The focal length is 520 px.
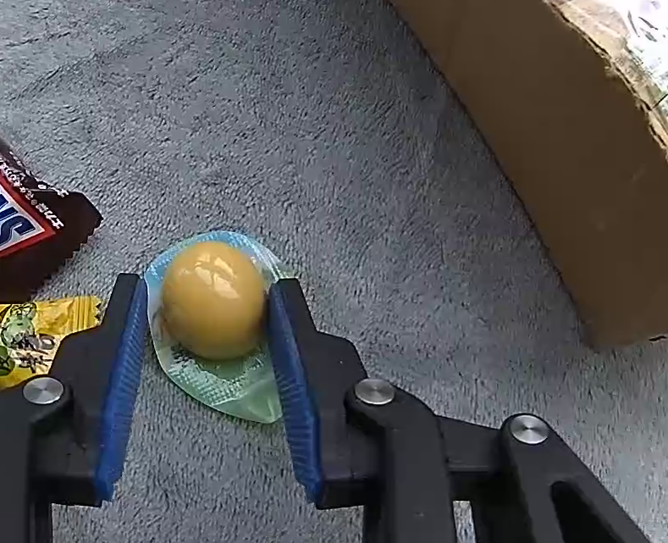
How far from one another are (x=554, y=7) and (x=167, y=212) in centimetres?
11.0

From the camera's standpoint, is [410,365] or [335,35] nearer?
[410,365]

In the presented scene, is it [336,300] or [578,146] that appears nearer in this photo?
[578,146]

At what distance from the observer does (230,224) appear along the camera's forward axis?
13.8cm

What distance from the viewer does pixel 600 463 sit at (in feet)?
0.44

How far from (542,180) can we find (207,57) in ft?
0.35

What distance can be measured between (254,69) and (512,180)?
85 millimetres

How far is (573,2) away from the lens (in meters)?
0.12

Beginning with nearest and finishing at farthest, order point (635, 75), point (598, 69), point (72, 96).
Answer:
point (598, 69) < point (635, 75) < point (72, 96)

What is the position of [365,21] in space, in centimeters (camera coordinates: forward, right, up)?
(15.9, 1.3, 8.1)

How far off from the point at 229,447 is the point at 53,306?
0.192 feet

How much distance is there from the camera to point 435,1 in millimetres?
133

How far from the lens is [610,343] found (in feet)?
0.44

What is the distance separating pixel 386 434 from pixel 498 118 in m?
0.10

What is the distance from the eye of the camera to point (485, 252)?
0.14 m

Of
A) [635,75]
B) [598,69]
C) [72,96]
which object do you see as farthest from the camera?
[72,96]

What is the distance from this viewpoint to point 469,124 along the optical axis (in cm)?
15.4

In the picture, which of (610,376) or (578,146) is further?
(610,376)

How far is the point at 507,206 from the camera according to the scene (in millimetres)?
149

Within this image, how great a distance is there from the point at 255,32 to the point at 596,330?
140 millimetres

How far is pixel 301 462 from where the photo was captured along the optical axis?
0.08 meters

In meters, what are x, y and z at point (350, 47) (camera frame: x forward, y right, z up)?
(0.156, 0.007, 0.070)

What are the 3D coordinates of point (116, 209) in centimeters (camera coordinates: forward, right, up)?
(13.4, -6.0, 1.6)
